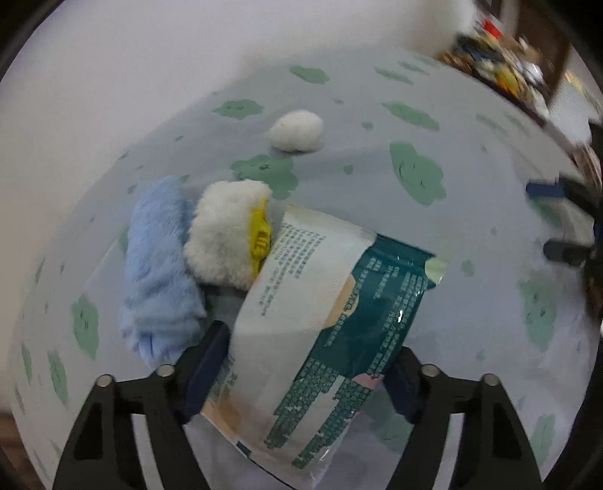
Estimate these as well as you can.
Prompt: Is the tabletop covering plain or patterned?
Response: Patterned

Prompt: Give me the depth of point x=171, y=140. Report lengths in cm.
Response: 21.3

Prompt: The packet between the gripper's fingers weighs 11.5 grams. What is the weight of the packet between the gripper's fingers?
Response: The packet weighs 11.5 grams.

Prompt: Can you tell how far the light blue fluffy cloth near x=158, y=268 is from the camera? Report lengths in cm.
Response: 10.7

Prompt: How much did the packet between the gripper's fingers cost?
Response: Can't tell from the photo

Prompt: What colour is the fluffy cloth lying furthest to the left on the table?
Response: Light blue

